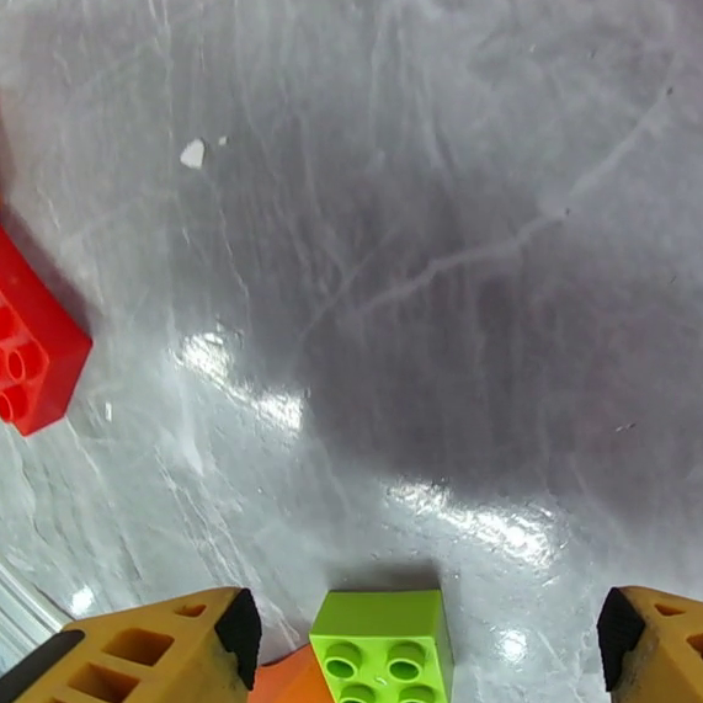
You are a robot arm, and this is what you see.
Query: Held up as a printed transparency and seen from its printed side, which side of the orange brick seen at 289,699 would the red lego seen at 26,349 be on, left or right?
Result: Left
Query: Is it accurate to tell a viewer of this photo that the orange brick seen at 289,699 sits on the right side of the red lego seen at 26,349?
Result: Yes
